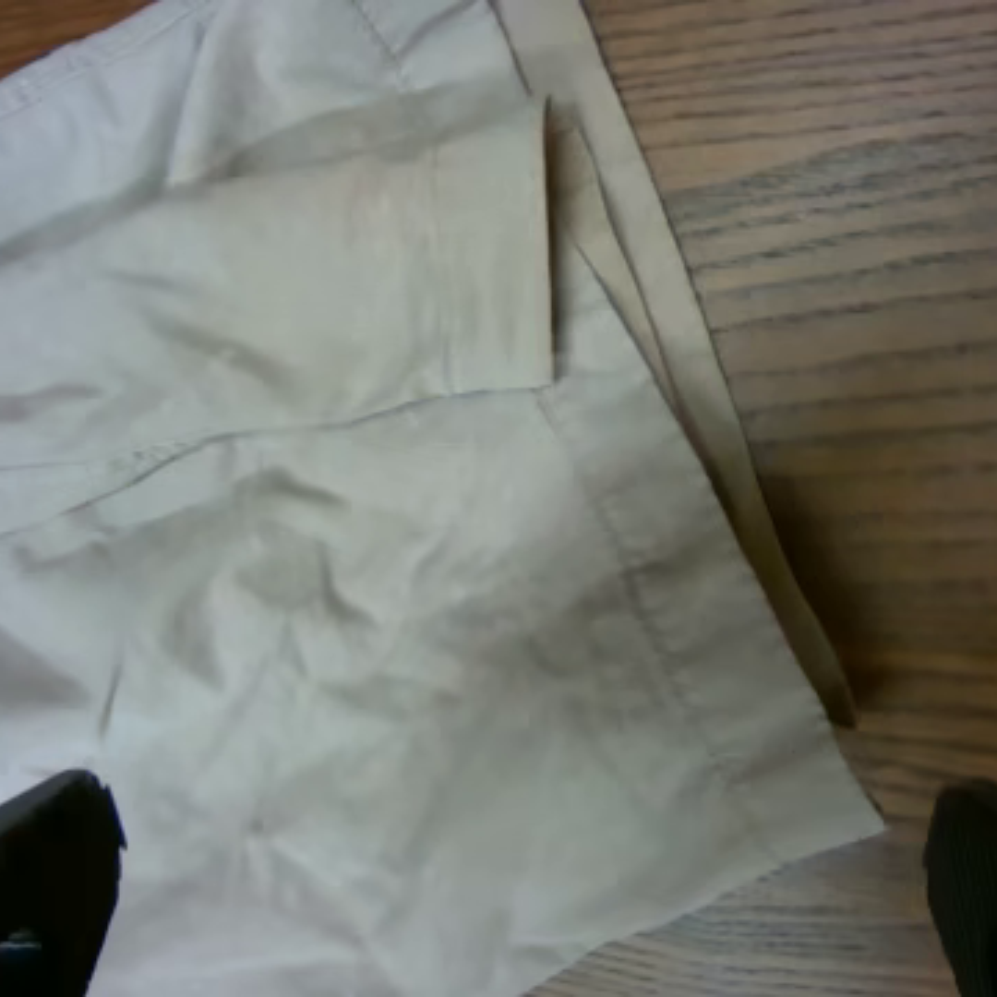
* **the beige cloth @ (181,488) along-axis offset from fingertips:** 16.6 centimeters
* **left or right from the gripper to the beige cloth @ (181,488):** left
